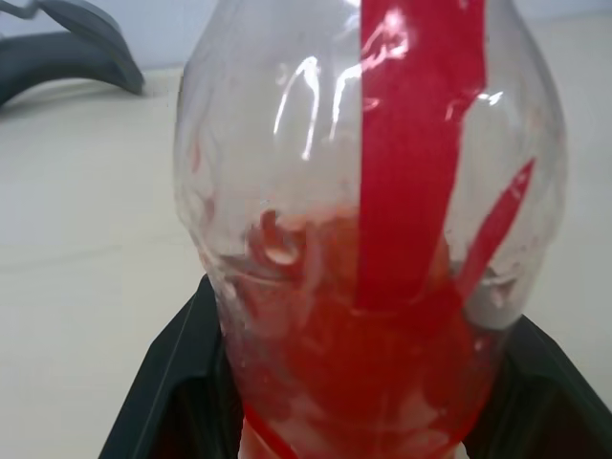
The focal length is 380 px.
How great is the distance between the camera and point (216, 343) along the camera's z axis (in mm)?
65

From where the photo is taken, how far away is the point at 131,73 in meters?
0.39

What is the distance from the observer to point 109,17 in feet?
1.16

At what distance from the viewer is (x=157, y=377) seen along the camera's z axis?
60 mm

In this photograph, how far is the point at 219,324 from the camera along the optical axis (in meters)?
0.07

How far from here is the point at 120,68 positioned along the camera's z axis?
1.286 feet

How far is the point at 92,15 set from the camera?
34.8cm

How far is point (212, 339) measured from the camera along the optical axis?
0.07m
